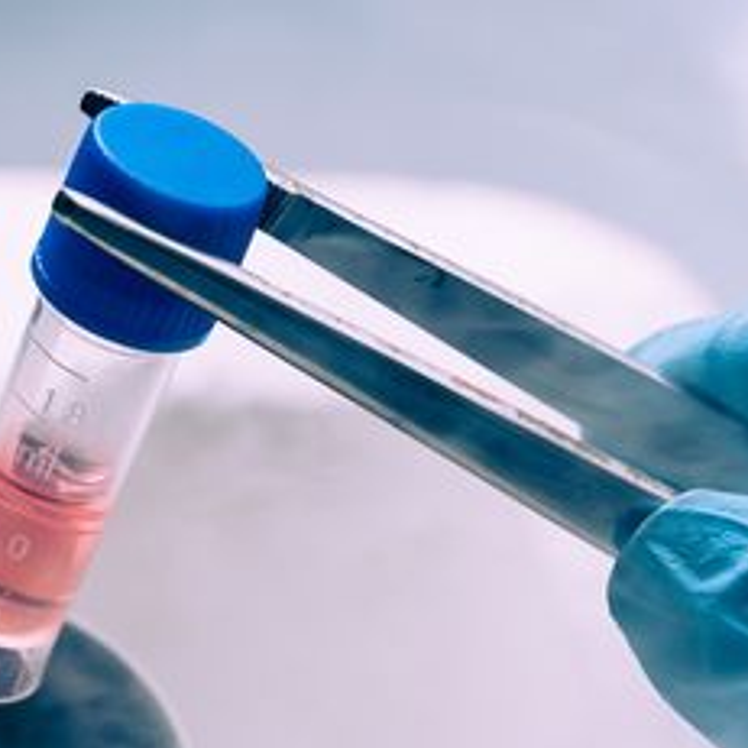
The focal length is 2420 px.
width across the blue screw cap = 14 mm
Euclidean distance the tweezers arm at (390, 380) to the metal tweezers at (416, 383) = 2 mm
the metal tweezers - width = 12 mm
